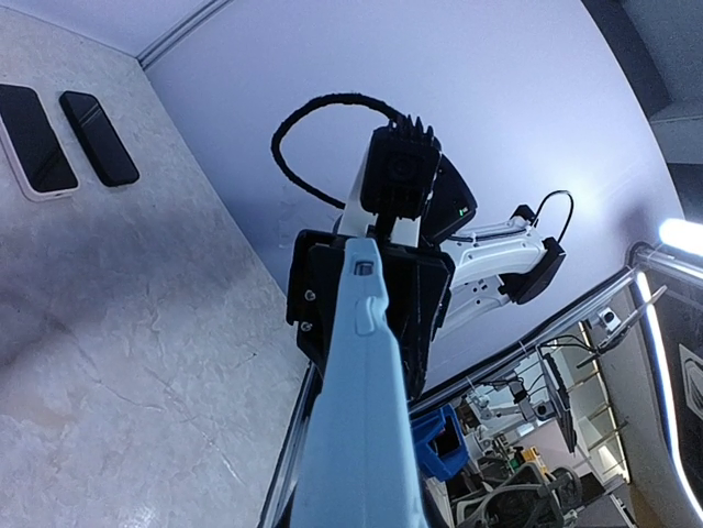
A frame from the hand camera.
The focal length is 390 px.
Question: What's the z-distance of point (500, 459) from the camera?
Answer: 317.7 cm

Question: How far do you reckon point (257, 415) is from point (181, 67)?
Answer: 73.2 cm

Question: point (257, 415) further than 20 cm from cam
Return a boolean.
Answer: true

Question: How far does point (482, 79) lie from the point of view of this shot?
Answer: 70.9 cm

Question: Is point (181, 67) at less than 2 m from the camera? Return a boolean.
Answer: true

